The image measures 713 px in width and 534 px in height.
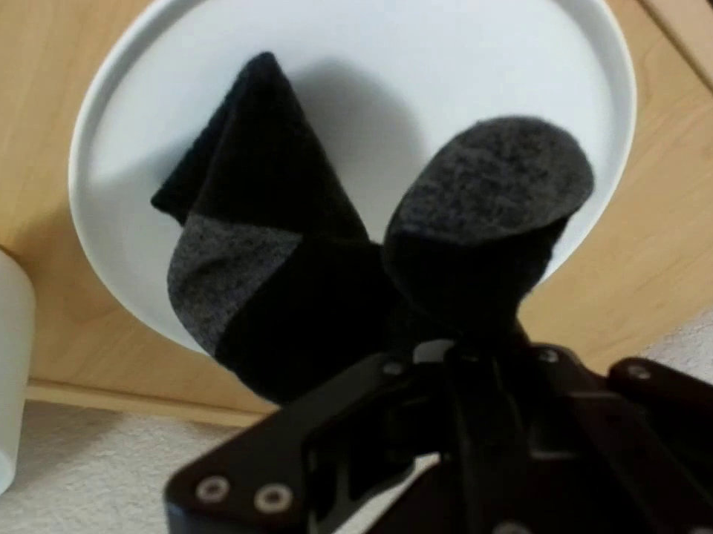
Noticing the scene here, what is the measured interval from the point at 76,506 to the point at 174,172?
33.0 cm

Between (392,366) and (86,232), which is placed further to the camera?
(86,232)

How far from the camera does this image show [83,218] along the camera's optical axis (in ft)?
0.804

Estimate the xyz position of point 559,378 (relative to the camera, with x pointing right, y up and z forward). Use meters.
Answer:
(0.044, -0.024, 0.116)

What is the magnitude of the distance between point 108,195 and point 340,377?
0.175m

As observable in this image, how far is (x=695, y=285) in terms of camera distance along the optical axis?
1.349 feet

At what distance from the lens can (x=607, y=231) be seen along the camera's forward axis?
0.338m

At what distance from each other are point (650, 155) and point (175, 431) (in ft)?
1.441

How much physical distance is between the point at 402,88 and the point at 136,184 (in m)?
0.123

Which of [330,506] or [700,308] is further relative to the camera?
[700,308]

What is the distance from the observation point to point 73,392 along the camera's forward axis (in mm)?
356

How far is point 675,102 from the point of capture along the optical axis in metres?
0.267

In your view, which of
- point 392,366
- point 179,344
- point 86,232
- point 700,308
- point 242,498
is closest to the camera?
point 242,498

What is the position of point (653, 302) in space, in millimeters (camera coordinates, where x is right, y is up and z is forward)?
(233, -28, 416)

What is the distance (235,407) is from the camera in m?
0.415

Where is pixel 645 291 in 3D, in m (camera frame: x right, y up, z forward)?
(0.219, -0.018, 0.402)

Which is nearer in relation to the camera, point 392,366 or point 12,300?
point 392,366

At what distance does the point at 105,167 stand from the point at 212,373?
0.182 meters

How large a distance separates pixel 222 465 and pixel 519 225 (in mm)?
77

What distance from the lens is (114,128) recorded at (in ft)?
0.732

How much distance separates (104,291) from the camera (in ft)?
0.979

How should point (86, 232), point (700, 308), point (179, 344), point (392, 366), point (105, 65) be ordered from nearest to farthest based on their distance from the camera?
point (392, 366)
point (105, 65)
point (86, 232)
point (179, 344)
point (700, 308)

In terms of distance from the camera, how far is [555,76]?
0.237 metres
